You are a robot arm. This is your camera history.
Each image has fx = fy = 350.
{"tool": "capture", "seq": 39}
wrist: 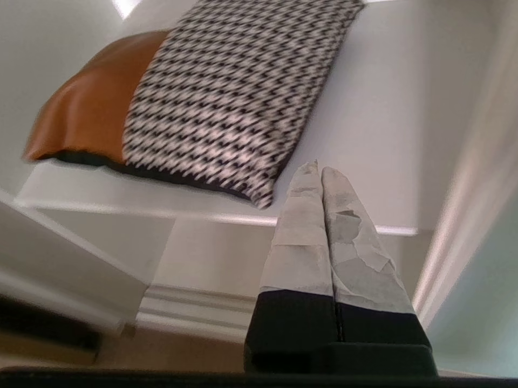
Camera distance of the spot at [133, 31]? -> 24.5 in
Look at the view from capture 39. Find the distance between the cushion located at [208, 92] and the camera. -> 17.1 in
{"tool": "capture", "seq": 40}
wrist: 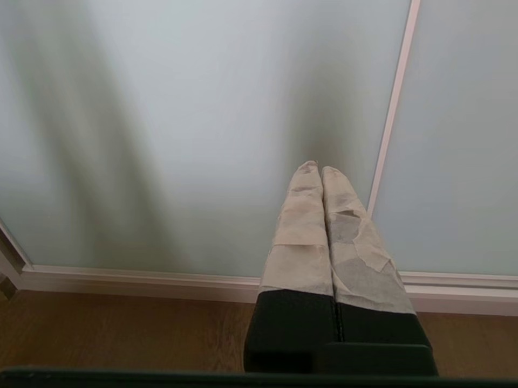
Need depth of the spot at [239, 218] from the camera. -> 28.9 in
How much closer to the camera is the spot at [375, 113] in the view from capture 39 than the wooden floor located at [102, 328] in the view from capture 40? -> 14.2 in
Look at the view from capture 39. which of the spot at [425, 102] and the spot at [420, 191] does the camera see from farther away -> The spot at [425, 102]
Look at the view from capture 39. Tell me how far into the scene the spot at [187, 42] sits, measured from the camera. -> 19.4 in
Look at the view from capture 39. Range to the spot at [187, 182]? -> 17.9 in
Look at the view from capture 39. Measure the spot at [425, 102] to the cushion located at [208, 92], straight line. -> 12.2 in
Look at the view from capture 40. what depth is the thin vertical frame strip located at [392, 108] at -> 20.9 in
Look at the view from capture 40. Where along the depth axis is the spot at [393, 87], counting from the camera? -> 20.1 in
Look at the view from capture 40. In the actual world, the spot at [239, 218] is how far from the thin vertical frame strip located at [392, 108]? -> 14.6 in
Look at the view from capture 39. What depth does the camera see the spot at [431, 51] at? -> 21.6 in
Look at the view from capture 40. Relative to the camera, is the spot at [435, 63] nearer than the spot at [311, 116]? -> Yes
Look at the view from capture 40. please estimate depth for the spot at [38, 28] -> 21.1 in
